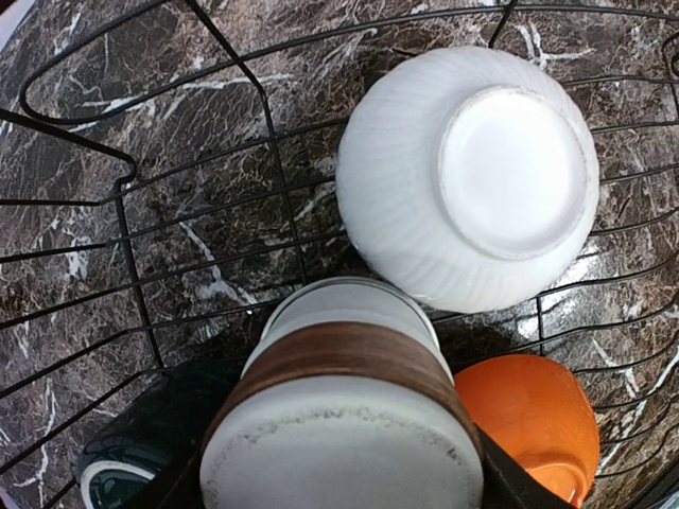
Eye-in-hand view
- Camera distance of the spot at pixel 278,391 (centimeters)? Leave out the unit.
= 6.5
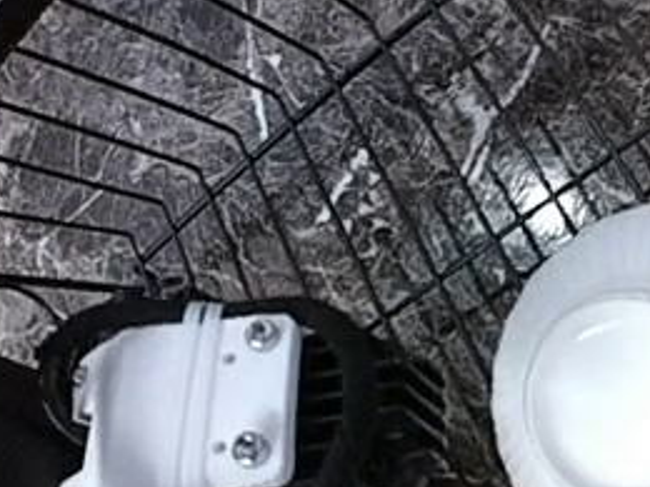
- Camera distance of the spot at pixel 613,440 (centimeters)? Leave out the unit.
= 19.1
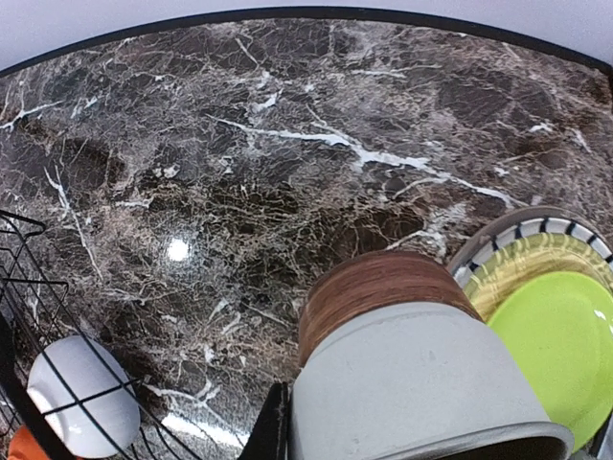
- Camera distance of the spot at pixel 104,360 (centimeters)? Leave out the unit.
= 22.4
